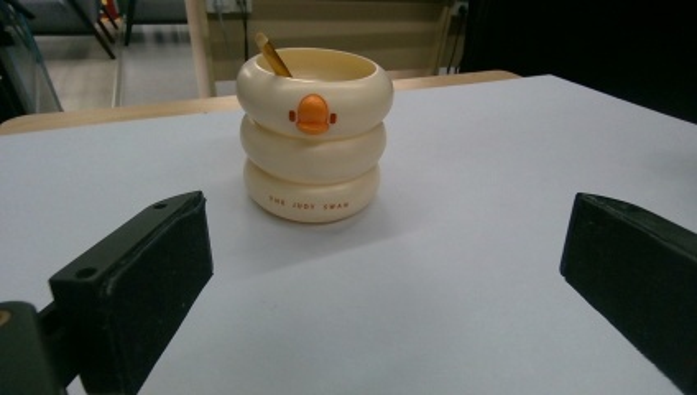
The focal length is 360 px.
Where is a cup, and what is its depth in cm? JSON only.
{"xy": [313, 135], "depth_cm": 20.9}
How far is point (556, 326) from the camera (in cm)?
19.9
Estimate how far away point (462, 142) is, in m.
0.385
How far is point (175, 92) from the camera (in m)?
2.267
